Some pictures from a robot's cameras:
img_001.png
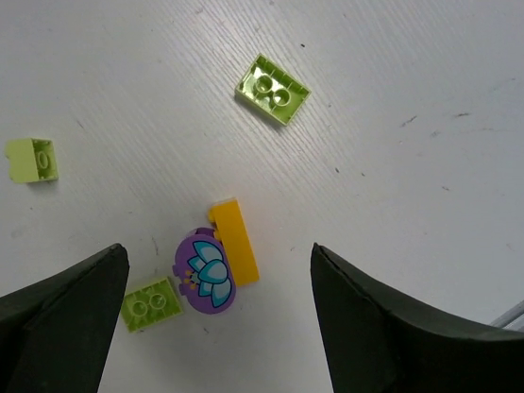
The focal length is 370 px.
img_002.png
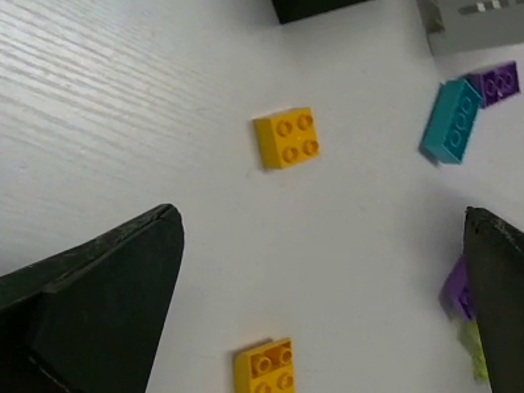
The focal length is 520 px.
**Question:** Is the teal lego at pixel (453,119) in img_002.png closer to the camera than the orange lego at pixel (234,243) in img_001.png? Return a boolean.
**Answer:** false

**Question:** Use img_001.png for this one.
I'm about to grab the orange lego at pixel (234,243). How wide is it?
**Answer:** roughly 20 millimetres

